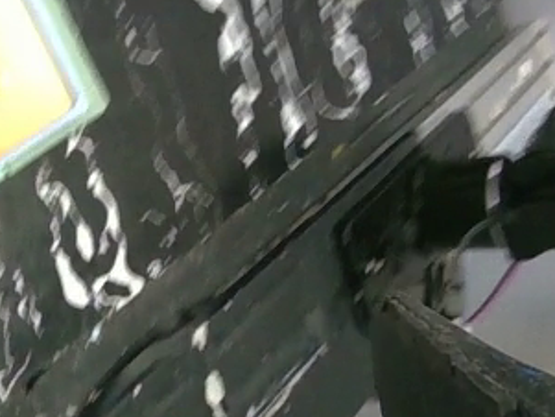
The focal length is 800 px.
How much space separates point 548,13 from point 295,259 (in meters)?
0.423

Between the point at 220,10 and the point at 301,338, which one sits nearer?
the point at 220,10

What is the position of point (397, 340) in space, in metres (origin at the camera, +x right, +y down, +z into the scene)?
(0.019, 0.022, 0.134)

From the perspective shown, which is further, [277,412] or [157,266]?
[277,412]

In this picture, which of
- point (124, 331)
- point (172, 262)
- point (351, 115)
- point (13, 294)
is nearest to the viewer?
point (13, 294)

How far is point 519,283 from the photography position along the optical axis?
69.5cm

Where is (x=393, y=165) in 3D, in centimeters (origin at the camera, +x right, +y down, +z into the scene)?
(7.6, -2.9, 54.6)

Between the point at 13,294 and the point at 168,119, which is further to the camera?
the point at 168,119

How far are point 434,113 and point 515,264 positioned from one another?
0.170 m

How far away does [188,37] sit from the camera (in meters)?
0.390

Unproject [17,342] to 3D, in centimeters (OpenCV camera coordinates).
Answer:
(-10.2, 5.3, 30.4)

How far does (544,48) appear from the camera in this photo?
0.764m

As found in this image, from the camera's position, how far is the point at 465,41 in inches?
25.41

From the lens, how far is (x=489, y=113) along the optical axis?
2.192 ft

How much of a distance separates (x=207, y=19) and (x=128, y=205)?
0.111 m

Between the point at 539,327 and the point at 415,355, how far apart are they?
64.4cm

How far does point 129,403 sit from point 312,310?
0.470 feet

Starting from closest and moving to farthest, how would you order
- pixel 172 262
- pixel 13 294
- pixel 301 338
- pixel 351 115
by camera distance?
1. pixel 13 294
2. pixel 172 262
3. pixel 301 338
4. pixel 351 115

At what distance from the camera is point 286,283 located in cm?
44.9

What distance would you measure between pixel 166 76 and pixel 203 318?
0.392 feet

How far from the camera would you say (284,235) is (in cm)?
45.1

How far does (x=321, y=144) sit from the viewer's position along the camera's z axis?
0.478 meters

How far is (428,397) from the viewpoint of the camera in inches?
4.64
